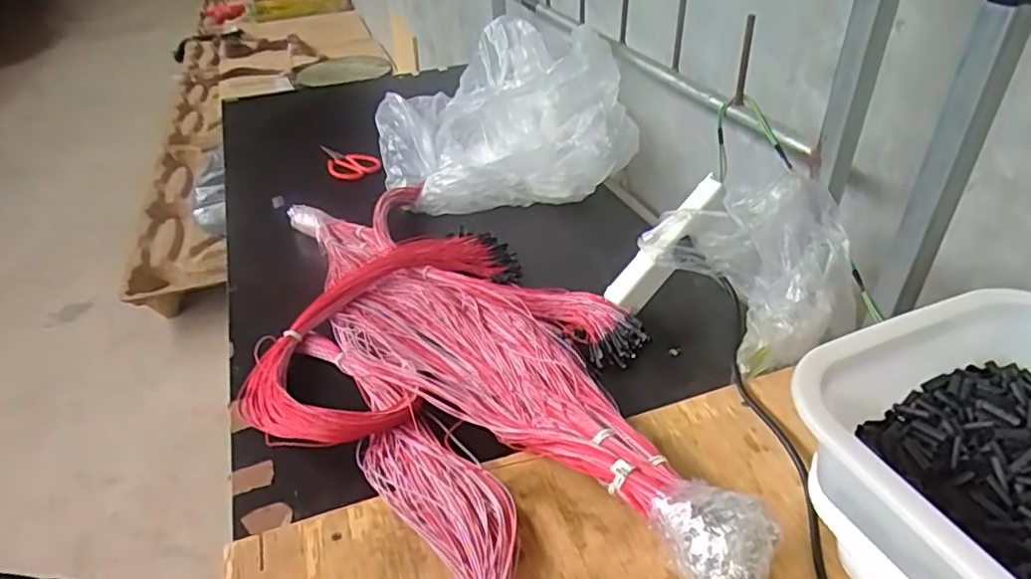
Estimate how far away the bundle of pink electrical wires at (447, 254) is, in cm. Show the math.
Edges: (277, 443), (486, 236)
Actual size ≈ 34.7 cm
Apparent size = √((486 − 277)² + (443 − 236)²) = 294 px
Focal length ≈ 620 px
Distance = focal length × actual size / apparent size = 620 × 34.7 / 294 = 73.2 cm
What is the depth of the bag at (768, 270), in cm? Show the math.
Edges: (656, 260), (829, 195)
Actual size ≈ 19.1 cm
Apparent size = √((829 − 656)² + (260 − 195)²) = 185 px
Distance = focal length × actual size / apparent size = 620 × 19.1 / 185 = 64.0 cm
